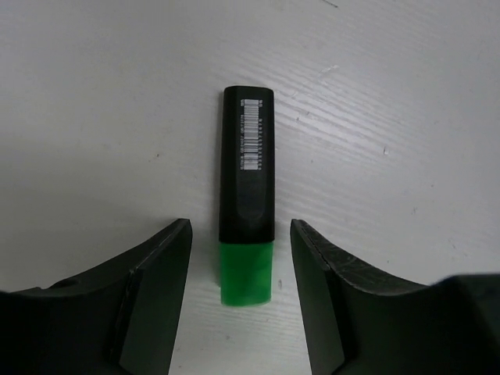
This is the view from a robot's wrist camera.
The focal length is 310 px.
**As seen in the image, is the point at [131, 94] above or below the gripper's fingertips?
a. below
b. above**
b

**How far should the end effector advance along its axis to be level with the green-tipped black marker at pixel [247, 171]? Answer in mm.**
14 millimetres

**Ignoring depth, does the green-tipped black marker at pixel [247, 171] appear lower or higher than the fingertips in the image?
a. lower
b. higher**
b

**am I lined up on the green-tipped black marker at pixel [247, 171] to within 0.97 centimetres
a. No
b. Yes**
a

